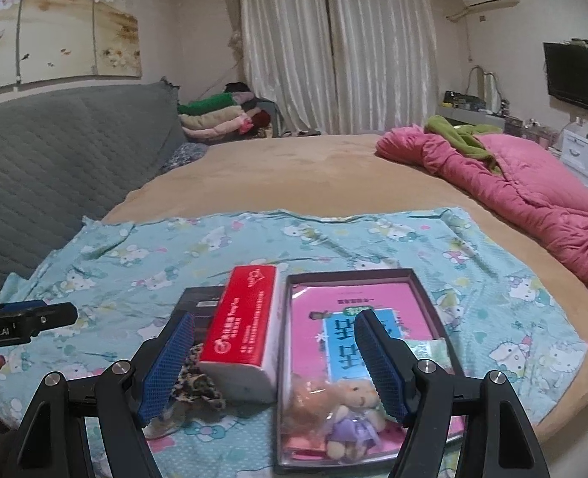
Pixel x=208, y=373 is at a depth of 10 inches.
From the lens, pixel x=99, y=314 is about 16 inches away.
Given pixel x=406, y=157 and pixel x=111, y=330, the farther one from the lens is pixel x=406, y=157.
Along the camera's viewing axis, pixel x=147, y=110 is 50 inches out.
